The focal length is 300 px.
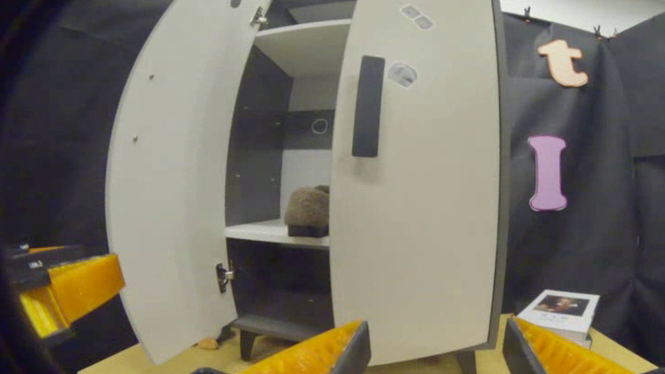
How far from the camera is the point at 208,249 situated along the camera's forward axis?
0.486m

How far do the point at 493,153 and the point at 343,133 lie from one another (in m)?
0.225

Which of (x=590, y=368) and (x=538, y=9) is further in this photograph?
(x=538, y=9)

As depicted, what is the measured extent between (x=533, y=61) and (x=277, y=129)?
3.218 ft

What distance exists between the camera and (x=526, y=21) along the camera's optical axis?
891 millimetres

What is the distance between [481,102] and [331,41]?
0.364 metres

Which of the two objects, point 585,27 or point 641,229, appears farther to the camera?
point 585,27

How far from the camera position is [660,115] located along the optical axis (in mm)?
508

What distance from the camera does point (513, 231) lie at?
0.815m

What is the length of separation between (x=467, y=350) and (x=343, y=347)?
0.395 meters

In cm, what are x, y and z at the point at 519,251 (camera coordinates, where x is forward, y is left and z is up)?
(80.5, -60.5, -24.3)

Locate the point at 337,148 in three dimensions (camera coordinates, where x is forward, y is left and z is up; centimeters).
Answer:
(41.7, -0.6, 6.1)

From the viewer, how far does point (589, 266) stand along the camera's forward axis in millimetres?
718

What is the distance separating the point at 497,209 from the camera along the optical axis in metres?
0.383

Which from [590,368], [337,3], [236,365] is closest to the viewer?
[590,368]

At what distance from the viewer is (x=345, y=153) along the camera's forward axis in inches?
16.27

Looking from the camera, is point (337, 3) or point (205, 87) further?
point (337, 3)

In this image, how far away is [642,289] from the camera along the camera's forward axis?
22.19 inches

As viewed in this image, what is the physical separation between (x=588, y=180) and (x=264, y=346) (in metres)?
1.174

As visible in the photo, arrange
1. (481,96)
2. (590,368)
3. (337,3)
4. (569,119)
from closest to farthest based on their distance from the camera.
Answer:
(590,368)
(481,96)
(337,3)
(569,119)

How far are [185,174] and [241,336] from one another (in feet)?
1.214

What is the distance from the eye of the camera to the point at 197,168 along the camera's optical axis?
465mm

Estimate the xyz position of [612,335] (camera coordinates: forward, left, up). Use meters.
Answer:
(0.620, -1.051, -0.694)
